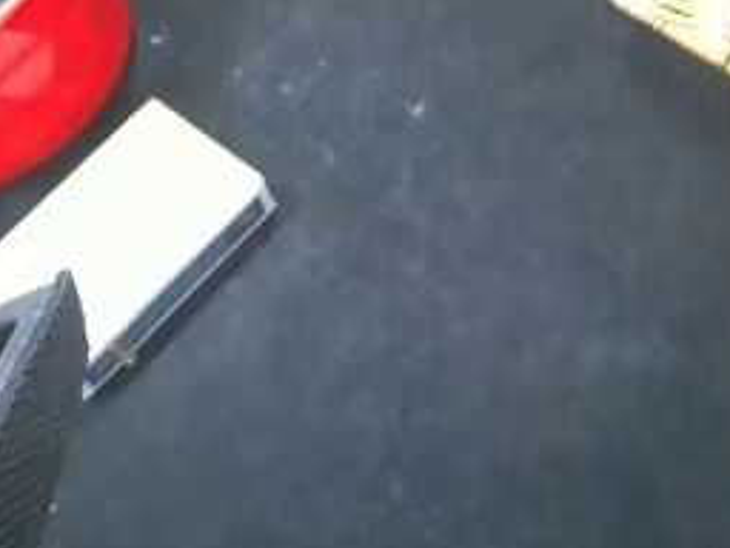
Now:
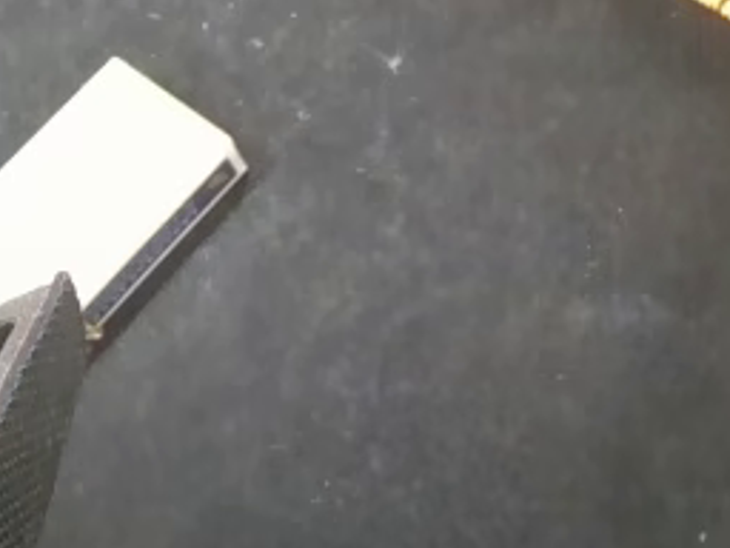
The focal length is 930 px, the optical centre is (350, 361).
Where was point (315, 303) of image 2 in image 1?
[340, 336]
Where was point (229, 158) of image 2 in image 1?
[259, 196]
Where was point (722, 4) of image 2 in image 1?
[728, 62]
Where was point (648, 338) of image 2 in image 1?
[657, 374]
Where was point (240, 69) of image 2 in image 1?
[271, 113]
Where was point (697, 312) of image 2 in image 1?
[703, 351]
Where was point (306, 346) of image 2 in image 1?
[331, 376]
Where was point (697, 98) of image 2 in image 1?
[704, 150]
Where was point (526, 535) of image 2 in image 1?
out of view
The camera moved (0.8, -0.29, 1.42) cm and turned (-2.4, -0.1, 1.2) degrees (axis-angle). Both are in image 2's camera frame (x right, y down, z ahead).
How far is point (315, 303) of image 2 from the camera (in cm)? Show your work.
In image 1: (340, 336)
Lens distortion: small
Corrected for the turn = (340, 336) rotated by (2.4, 0.1, -1.2) degrees = (341, 297)
Parallax in x = 341 - 315 = 26 px
Pixels from centre = 341 - 350 = -9 px
Depth = (focal length * move right - pixels from centre * move ahead) / parallax = (930 * 0.8 - (-9) * 1.42) / 26 = (744 - (-12.78)) / 26 = 756.78 / 26 = 29.1 cm
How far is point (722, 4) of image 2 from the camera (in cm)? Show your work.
In image 1: (728, 62)
Lens distortion: small
Corrected for the turn = (728, 62) rotated by (2.4, 0.1, -1.2) degrees = (729, 10)
Parallax in x = 729 - 722 = 7 px, too small to triangulate
Estimated depth ~ 29.3 cm
